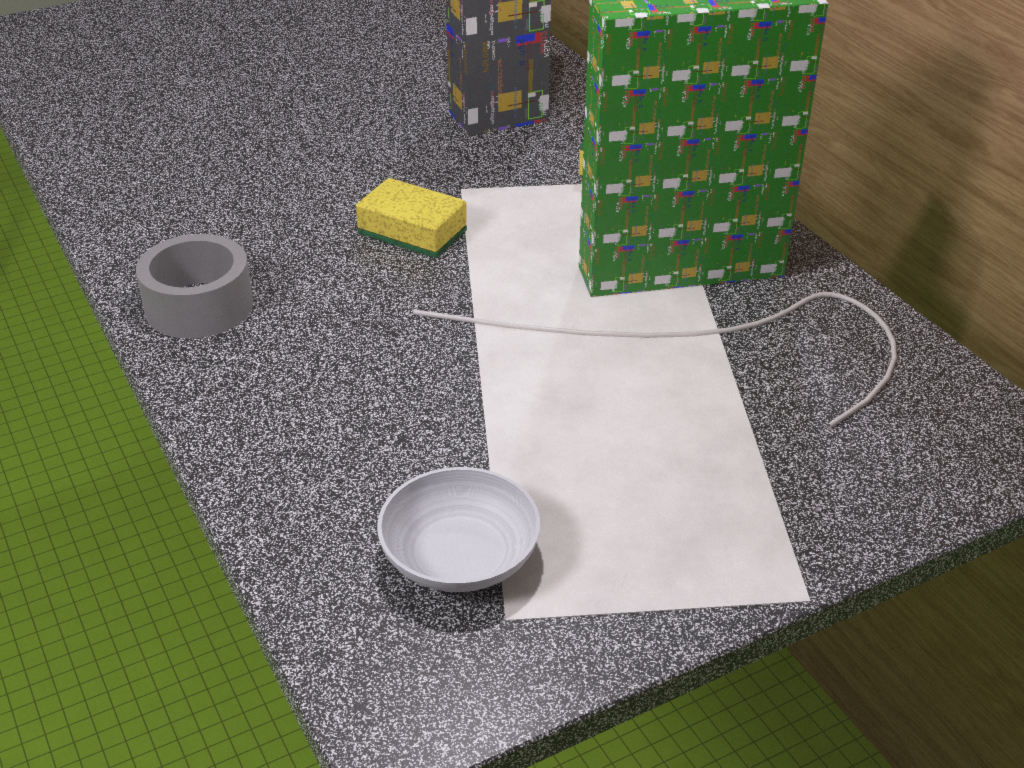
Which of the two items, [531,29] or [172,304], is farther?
[531,29]

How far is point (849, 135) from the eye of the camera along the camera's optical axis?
1505 mm

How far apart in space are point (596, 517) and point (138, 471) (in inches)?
57.56

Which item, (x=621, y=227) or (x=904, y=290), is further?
(x=904, y=290)

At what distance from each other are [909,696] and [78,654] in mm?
1201

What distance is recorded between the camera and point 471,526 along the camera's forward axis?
1.001 m

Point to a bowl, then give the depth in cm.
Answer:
(458,528), 99.9 cm

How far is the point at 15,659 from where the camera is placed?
196.9cm

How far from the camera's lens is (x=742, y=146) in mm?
1166

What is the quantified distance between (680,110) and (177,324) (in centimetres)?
48.4

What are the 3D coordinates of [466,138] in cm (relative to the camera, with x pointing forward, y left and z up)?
(148.0, 5.1, 27.6)

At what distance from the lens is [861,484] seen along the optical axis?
1.045 meters

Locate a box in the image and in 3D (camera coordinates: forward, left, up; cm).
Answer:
(694, 139), at (115.2, -16.0, 21.4)

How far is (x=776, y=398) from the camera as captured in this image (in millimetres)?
1128

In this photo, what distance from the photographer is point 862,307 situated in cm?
122.6

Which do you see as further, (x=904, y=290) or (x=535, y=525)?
(x=904, y=290)

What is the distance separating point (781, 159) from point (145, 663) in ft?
4.173

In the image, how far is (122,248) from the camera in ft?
4.281

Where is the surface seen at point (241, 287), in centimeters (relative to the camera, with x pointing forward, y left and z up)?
(119.5, 24.6, 8.8)
